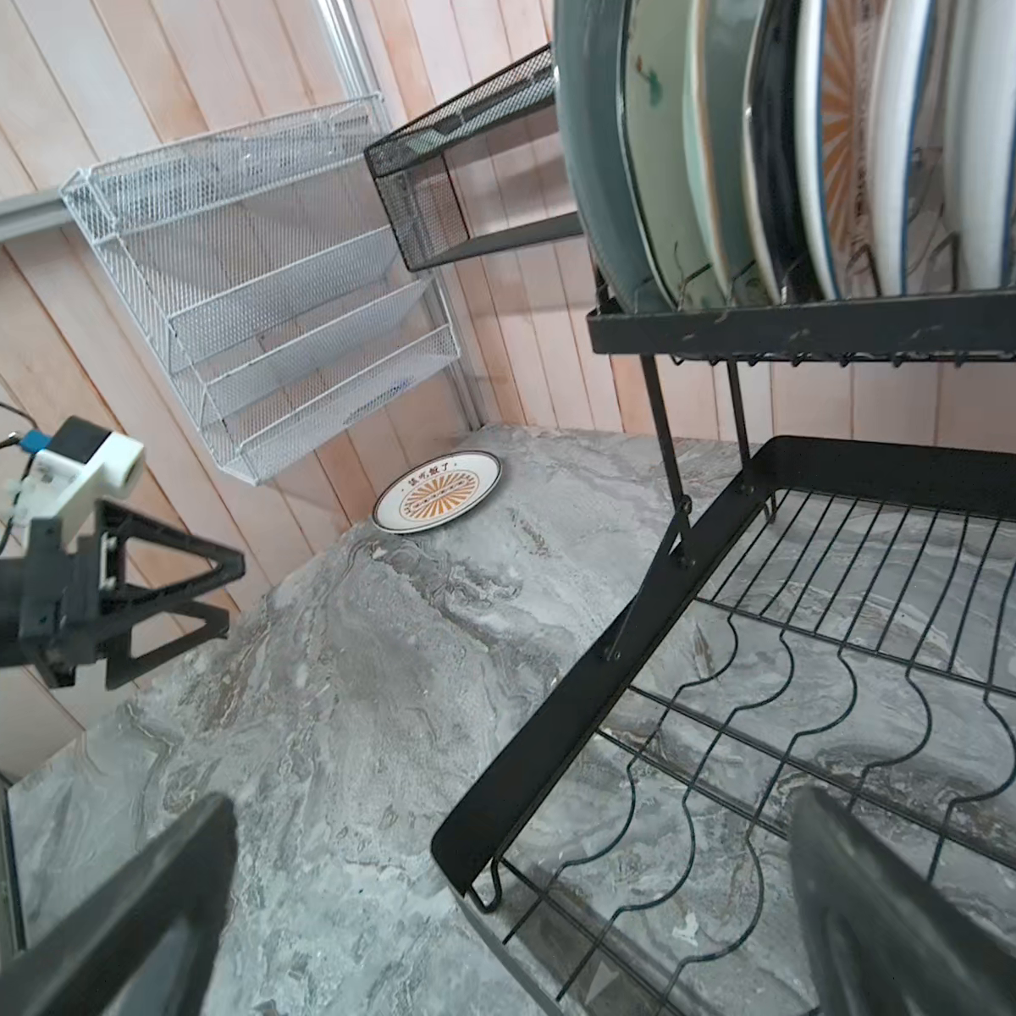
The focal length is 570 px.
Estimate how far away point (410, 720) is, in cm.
45.3
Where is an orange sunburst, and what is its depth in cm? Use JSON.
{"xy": [438, 492], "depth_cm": 76.3}
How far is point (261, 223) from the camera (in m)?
0.702
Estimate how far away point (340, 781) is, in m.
0.424
